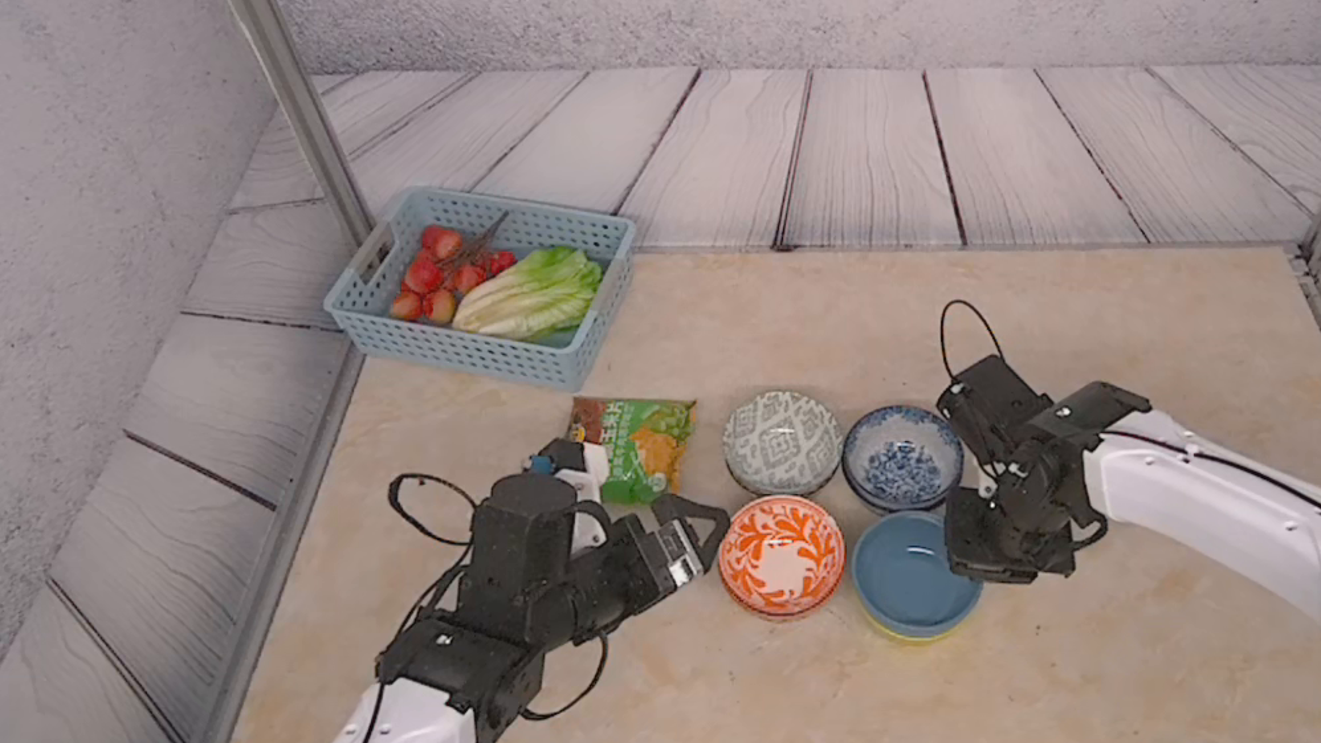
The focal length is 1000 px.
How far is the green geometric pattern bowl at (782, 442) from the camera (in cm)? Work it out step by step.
Real size ≈ 11.5 cm
Edge pixels: (730, 416), (834, 468)
Apparent size = √((834 − 730)² + (468 − 416)²) = 116 px
Distance from the camera = focal length × real size ÷ apparent size = 1000 × 11.5 ÷ 116 = 99.1 cm
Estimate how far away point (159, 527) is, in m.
0.85
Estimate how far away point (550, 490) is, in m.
0.67
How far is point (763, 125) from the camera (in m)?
1.14
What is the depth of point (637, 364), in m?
1.13
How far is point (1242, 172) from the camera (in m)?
1.19
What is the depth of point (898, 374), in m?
1.12
